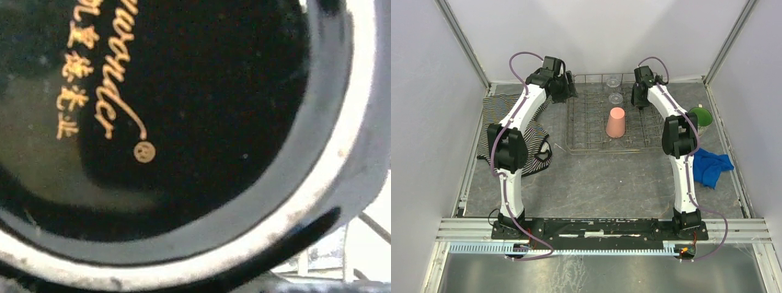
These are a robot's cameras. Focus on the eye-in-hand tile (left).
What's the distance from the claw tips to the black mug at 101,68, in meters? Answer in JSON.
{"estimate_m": 0.09}
